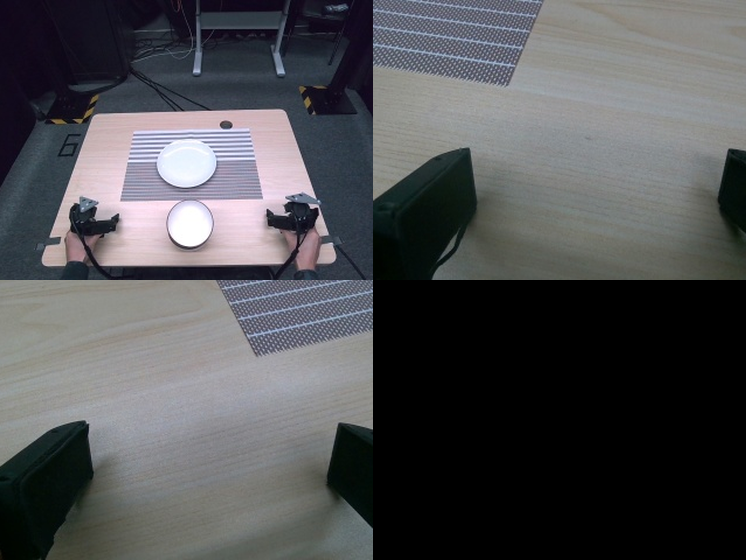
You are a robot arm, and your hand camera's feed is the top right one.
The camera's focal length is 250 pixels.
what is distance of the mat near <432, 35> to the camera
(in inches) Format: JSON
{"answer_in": 5.6}

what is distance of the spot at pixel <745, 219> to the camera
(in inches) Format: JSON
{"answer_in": 2.8}

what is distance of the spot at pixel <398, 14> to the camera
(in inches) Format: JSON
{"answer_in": 5.9}

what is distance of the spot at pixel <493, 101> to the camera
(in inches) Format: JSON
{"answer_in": 4.7}

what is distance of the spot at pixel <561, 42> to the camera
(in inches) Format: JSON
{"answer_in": 5.3}

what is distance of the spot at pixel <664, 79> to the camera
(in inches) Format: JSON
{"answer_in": 4.8}

